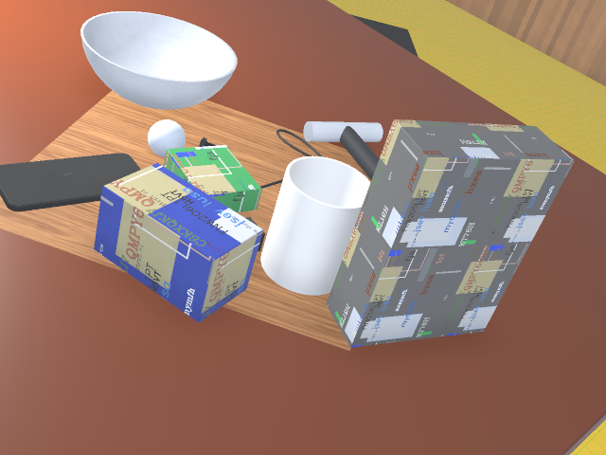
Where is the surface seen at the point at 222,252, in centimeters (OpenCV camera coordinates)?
(-6.8, 2.1, 65.9)

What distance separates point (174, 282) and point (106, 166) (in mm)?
211

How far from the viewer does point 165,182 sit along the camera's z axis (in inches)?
28.40

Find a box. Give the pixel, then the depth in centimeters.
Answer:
[176, 240], 66.5 centimeters

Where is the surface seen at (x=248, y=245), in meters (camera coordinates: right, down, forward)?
(-0.049, 0.016, 0.692)

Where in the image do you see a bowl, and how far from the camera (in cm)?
(156, 57), 105.6 cm

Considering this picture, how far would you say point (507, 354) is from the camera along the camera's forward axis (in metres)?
0.766

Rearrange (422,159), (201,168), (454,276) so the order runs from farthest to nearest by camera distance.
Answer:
(201,168)
(454,276)
(422,159)

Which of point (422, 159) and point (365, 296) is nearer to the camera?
point (422, 159)

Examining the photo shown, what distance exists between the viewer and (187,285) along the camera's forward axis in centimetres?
67.9

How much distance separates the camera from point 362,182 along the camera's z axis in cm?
76.2

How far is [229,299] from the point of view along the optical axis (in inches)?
28.34

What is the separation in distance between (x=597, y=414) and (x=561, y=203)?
41.1cm

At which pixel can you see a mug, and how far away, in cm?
(312, 225), 71.3 cm

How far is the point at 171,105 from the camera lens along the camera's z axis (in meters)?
0.948

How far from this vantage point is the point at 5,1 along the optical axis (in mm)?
1118

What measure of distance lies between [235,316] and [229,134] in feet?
1.103

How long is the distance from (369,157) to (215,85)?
21.2 centimetres

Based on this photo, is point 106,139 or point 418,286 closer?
point 418,286

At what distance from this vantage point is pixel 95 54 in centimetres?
91.0
